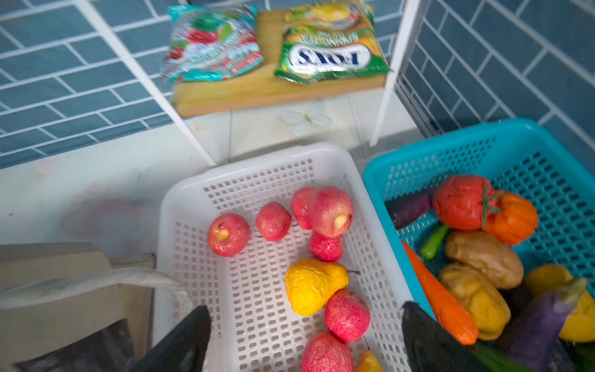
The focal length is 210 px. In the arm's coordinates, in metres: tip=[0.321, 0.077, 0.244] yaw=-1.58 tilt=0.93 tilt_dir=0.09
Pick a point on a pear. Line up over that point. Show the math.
Pear: pixel (311, 285)
Going straight down, the gripper lands at: (318, 307)
Error right in the image ≈ -0.007 m
Error up in the image ≈ 0.023 m
Image right, in the arm's axes = (cos(yaw), sin(yaw)) = (cos(-1.58), sin(-1.58)) = (-0.009, -1.000)
Image up, in the arm's axes = (-sin(yaw), cos(yaw)) = (1.000, -0.009)
Move = error right · image right + error up · image up = -0.007 · (-0.009, -1.000) + 0.023 · (1.000, -0.009) = (0.023, 0.007) m
Goal = tip + move = (0.321, 0.077) + (0.023, 0.007) = (0.344, 0.084) m
Distance to move = √(0.023² + 0.007²) = 0.024 m
Lined up to begin with (within 0.02 m)? 0.024 ≥ 0.02, so no
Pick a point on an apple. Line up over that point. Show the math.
Apple: pixel (346, 314)
Going straight down, the gripper lands at: (318, 307)
Error right in the image ≈ 0.032 m
Error up in the image ≈ -0.007 m
Image right, in the arm's axes = (cos(yaw), sin(yaw)) = (cos(-1.58), sin(-1.58)) = (-0.009, -1.000)
Image up, in the arm's axes = (-sin(yaw), cos(yaw)) = (1.000, -0.009)
Move = error right · image right + error up · image up = 0.032 · (-0.009, -1.000) + (-0.007) · (1.000, -0.009) = (-0.007, -0.032) m
Goal = tip + move = (0.321, 0.077) + (-0.007, -0.032) = (0.314, 0.045) m
Distance to move = √((-0.007)² + (-0.032)²) = 0.033 m
Lined up to begin with (within 0.02 m)? 0.033 ≥ 0.02, so no
